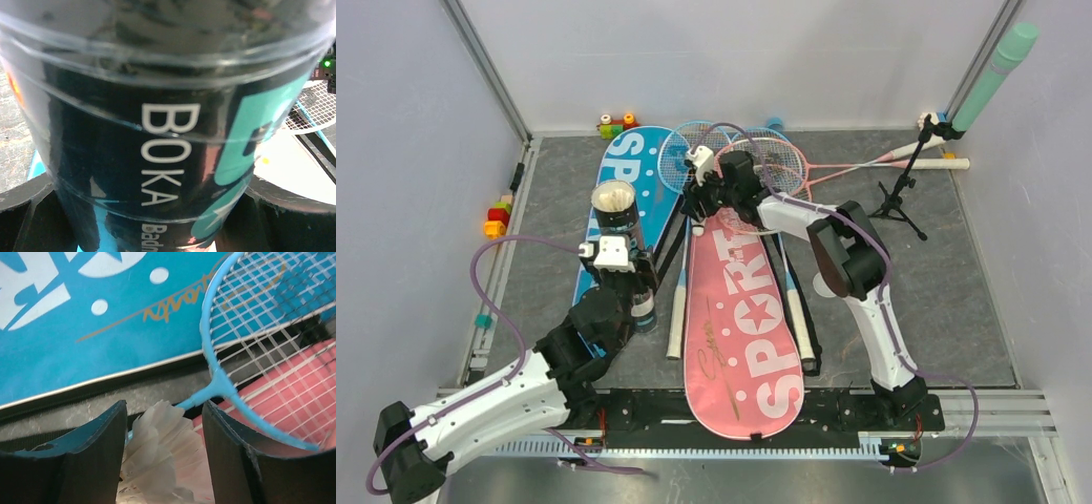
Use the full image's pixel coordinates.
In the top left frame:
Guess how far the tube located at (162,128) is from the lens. I'd estimate 0.048 metres.
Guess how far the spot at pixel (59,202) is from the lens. I'd estimate 0.085 metres.
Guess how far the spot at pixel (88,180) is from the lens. I'd estimate 0.059 metres.
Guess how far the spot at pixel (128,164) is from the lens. I'd estimate 0.053 metres.
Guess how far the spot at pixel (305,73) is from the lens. I'd estimate 0.052 metres.
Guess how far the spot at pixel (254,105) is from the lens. I'd estimate 0.049 metres.
